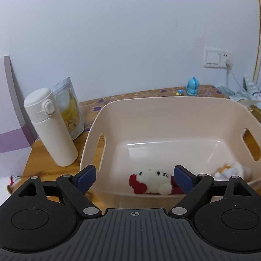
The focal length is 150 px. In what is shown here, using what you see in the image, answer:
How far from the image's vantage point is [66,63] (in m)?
0.464

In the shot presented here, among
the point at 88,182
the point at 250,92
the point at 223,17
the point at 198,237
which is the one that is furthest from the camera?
the point at 250,92

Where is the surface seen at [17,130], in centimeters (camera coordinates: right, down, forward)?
(-44.8, -0.4, 46.8)

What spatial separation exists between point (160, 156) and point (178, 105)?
0.115 m

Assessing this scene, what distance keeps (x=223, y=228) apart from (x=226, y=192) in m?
0.031

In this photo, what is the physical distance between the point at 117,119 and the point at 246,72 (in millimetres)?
759

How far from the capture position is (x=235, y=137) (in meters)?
0.271

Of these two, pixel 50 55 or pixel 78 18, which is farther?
pixel 50 55

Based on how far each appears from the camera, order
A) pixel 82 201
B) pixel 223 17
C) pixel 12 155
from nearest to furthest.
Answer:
1. pixel 82 201
2. pixel 223 17
3. pixel 12 155

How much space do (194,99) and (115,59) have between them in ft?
1.096

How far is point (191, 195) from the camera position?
7.2 centimetres

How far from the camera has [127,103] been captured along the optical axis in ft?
0.973

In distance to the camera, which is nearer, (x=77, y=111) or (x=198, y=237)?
(x=198, y=237)

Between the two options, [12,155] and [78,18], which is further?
[12,155]

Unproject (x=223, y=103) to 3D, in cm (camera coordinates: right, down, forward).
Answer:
(19.9, -5.9, 27.3)

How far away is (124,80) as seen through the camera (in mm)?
545

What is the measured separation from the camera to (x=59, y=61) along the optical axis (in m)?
0.452

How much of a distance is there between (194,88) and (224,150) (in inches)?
11.18

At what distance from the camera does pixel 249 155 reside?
21.9cm

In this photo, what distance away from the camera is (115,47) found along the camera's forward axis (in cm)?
46.2

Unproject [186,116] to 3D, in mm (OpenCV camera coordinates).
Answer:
(121, -30, 307)

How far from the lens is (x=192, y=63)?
0.532 metres

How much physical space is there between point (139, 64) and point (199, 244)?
555 millimetres
